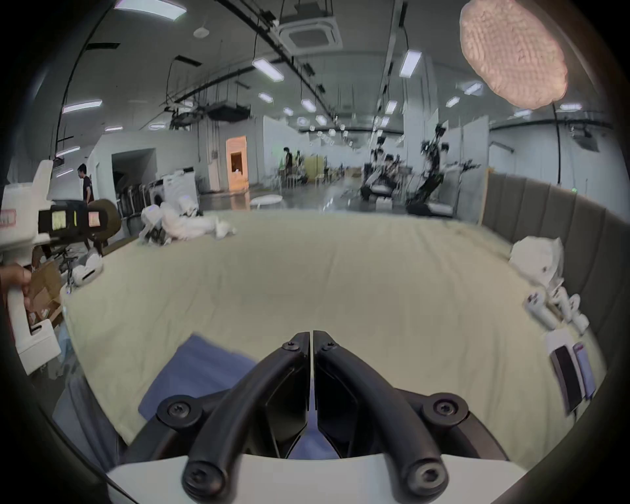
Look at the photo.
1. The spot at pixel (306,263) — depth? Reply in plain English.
From the lens, the spot at pixel (306,263) is about 1.6 feet away.
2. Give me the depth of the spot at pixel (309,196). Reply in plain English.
The spot at pixel (309,196) is at a depth of 15.0 feet.
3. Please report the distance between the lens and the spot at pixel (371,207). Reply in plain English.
The z-distance from the camera to the spot at pixel (371,207) is 11.2 feet.
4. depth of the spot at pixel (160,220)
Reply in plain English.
Looking through the camera, the spot at pixel (160,220) is about 2.1 feet away.
